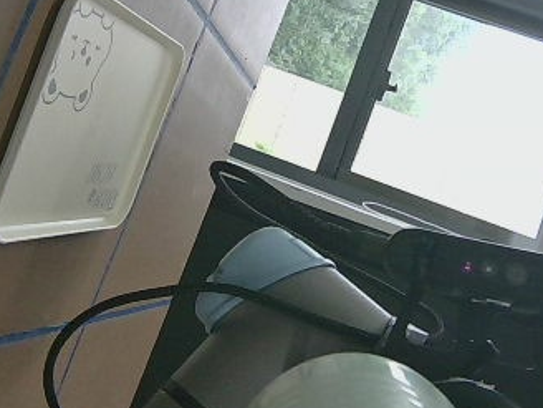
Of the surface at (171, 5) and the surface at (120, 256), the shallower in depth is the surface at (171, 5).
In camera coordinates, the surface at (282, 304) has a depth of 44.8 cm.
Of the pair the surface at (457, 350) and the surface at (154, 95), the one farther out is the surface at (154, 95).
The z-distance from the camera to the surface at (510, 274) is 32.2 cm.
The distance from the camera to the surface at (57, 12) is 60.3 cm.
